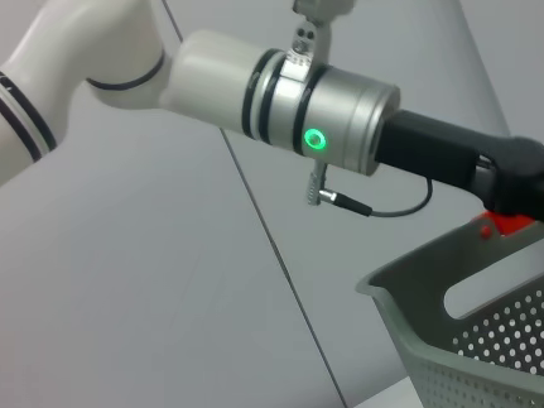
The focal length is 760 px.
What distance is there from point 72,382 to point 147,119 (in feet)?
0.96

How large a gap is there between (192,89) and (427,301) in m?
0.23

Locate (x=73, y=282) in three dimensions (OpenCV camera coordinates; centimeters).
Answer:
(-21.0, 8.4, 83.1)

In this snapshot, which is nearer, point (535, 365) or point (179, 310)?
point (535, 365)

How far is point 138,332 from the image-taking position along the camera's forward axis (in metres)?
0.84

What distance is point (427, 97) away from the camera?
3.016ft

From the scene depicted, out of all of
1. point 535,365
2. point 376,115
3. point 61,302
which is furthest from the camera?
point 61,302

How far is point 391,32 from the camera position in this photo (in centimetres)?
90.9

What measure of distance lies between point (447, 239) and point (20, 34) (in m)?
0.51

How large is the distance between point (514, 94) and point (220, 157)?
0.34 m

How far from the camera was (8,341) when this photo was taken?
0.82 m

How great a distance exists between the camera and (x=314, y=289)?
89.1 cm

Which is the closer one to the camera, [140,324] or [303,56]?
[303,56]

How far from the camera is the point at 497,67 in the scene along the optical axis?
2.880 feet

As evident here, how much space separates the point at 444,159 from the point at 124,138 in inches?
18.03

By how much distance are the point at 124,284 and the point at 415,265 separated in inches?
15.63

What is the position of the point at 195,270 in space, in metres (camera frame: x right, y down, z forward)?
(-0.086, 0.075, 0.860)

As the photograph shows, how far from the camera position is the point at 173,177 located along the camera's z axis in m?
0.85

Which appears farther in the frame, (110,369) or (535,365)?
(110,369)

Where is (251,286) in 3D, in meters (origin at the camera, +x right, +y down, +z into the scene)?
(-0.023, 0.094, 0.875)

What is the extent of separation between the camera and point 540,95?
820mm

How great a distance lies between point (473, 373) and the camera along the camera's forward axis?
374 millimetres

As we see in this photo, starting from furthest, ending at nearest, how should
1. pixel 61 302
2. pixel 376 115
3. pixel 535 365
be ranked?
pixel 61 302
pixel 535 365
pixel 376 115
